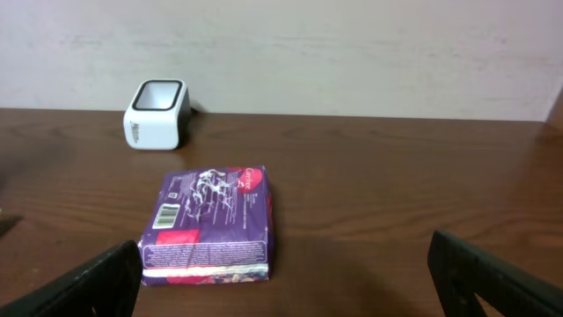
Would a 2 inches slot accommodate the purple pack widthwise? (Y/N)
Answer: N
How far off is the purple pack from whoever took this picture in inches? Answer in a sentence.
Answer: Relative to the camera, the purple pack sits at a depth of 9.5 inches.
